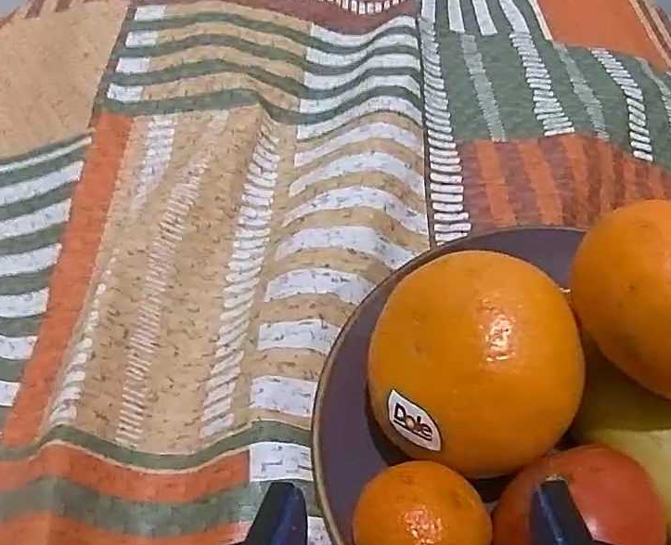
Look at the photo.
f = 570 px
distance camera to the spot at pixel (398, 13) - 36.3 cm
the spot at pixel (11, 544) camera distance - 14.1 cm
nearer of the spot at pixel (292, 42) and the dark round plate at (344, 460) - the dark round plate at (344, 460)
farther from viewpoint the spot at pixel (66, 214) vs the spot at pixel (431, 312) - the spot at pixel (66, 214)
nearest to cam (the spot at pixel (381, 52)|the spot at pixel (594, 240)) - the spot at pixel (594, 240)
